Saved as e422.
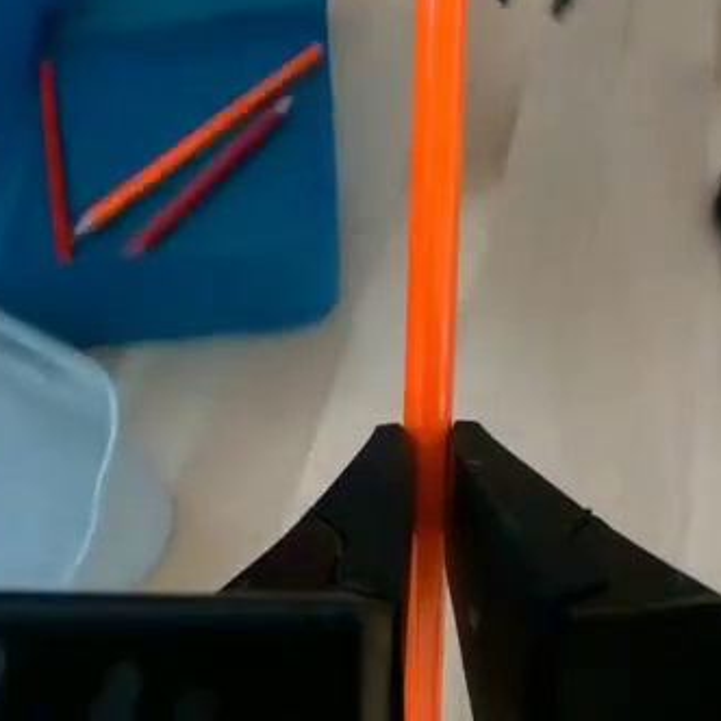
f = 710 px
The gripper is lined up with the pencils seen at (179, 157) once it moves 0.10 meters to the left and 0.02 meters up.
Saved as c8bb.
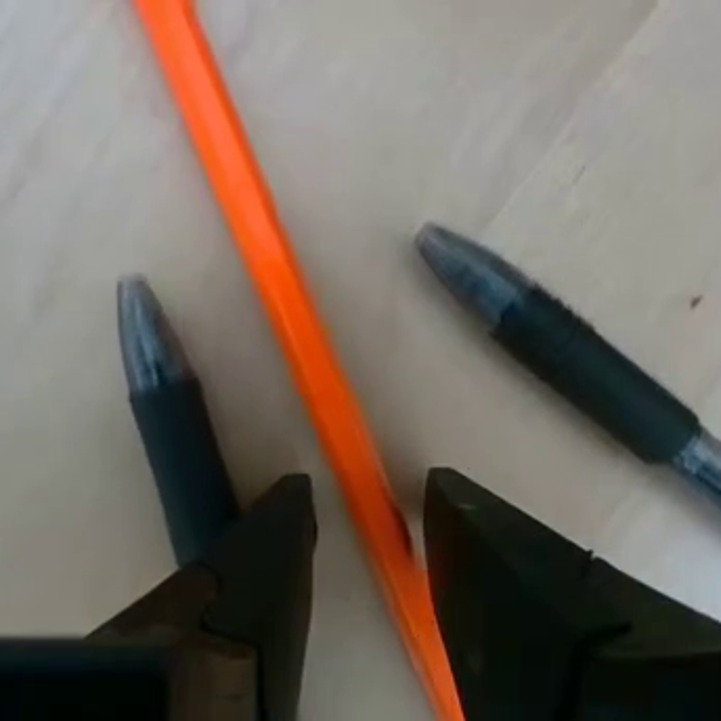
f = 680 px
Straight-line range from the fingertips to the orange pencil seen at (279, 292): 0.04 meters.
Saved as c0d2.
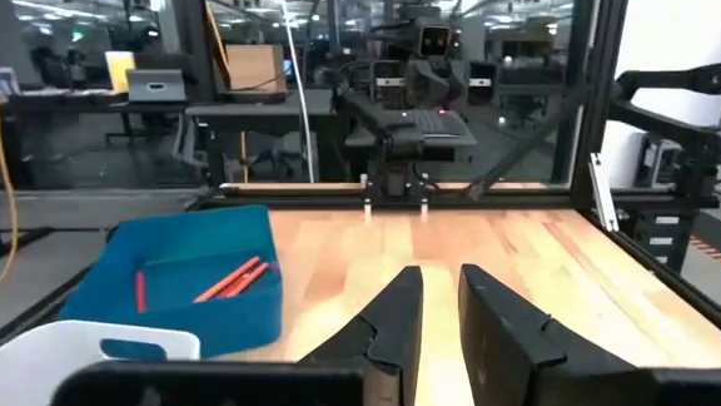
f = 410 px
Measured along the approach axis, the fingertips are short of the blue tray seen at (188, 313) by 0.21 meters.
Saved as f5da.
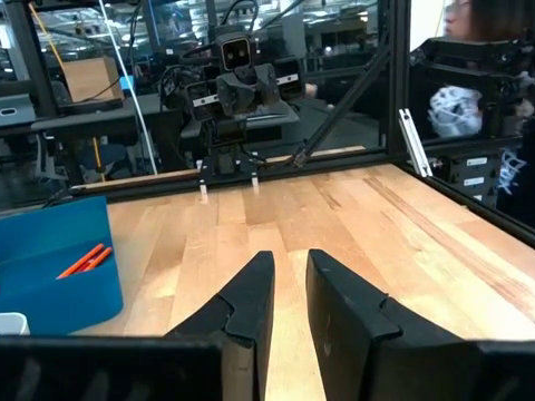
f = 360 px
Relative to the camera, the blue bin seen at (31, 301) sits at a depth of 0.35 meters.
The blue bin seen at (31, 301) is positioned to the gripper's left.
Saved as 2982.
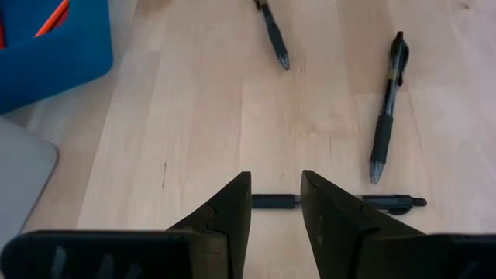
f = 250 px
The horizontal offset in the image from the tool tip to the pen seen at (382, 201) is 0.08 meters to the right.
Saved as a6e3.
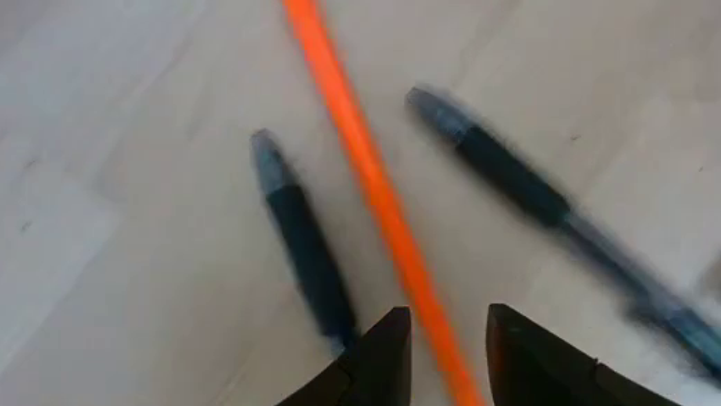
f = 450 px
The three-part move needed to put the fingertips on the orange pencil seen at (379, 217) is 0.01 meters to the left, 0.02 meters up and 0.02 meters forward.
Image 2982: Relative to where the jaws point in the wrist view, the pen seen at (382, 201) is 0.04 meters down.
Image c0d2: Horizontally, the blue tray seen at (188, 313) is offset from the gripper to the left.
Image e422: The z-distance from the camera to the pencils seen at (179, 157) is 0.36 meters.
